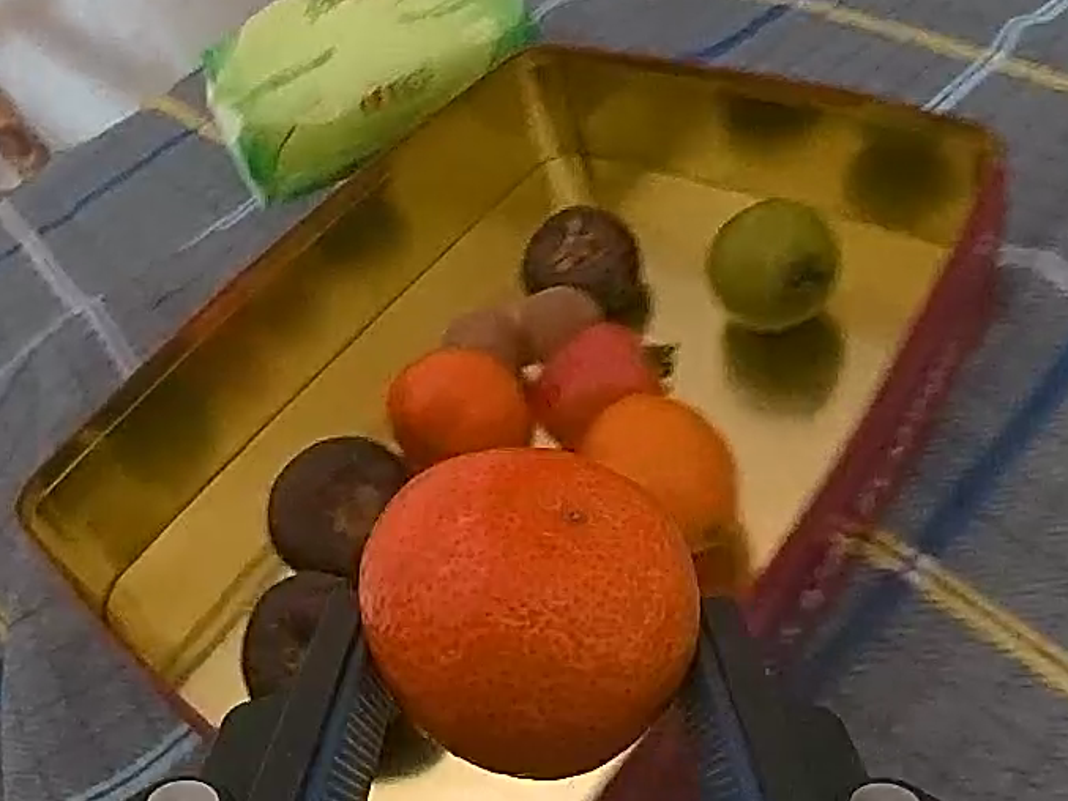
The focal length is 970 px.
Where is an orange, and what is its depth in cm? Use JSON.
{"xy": [527, 592], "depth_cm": 10.3}
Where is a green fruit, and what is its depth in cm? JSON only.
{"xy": [773, 257], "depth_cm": 25.2}
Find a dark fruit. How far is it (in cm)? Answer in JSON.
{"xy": [581, 249], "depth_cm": 28.8}
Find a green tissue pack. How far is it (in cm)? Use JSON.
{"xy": [362, 51], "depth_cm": 37.0}
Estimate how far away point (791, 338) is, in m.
0.271
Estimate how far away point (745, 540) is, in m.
0.230
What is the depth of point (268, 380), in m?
0.290
